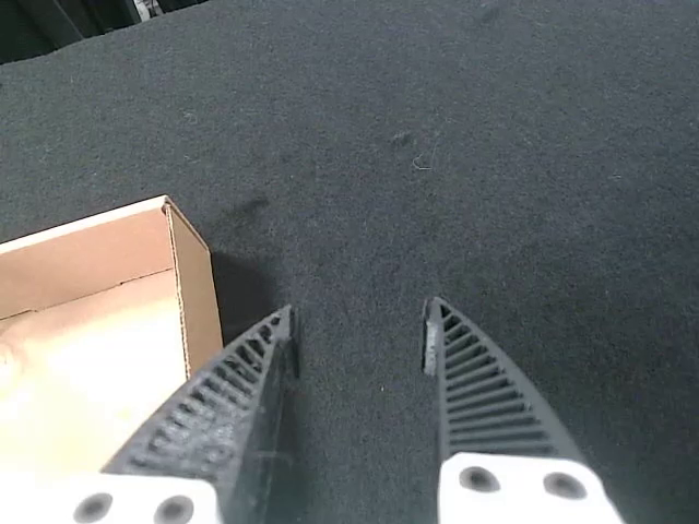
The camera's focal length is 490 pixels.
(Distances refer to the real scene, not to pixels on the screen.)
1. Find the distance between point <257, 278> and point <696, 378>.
19.4 cm
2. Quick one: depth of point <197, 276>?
22.5 cm
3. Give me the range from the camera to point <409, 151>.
27.1 cm
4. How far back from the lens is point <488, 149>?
26.3 cm
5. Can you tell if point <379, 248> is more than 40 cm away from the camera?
No
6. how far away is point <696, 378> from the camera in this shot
19.7 cm
